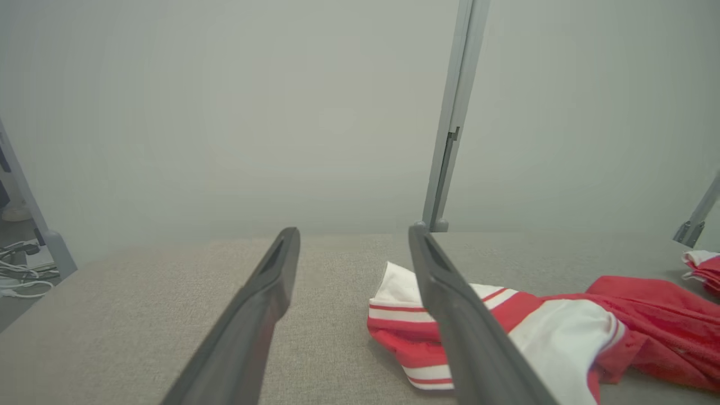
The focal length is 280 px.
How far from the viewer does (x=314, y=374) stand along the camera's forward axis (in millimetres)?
230

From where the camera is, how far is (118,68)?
53.5cm

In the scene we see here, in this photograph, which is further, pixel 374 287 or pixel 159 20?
pixel 159 20

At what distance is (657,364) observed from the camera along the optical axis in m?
0.22

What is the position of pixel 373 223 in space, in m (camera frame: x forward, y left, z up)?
(0.779, -0.039, -0.024)

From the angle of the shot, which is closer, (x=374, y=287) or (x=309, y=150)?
(x=374, y=287)

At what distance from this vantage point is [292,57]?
1.873 ft

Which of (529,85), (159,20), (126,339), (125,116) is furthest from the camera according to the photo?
(529,85)

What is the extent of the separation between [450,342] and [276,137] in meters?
0.65

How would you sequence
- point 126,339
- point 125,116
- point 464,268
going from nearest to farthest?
point 126,339 < point 464,268 < point 125,116

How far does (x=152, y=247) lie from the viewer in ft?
1.38

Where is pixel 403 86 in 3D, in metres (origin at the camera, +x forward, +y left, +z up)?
(0.625, -0.099, 0.294)

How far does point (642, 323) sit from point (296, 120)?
637mm

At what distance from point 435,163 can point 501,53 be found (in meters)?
0.29

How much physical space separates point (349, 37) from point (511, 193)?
0.60m

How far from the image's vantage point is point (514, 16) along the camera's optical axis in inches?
23.30

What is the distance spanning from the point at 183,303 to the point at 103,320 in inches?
3.04

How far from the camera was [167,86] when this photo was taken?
563mm

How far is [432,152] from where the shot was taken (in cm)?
70.8

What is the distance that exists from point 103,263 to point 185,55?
1.391 ft

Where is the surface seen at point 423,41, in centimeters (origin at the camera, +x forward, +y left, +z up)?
(58.9, -13.9, 37.6)

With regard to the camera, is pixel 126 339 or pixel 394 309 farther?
pixel 126 339

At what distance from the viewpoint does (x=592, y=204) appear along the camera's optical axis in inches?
33.42
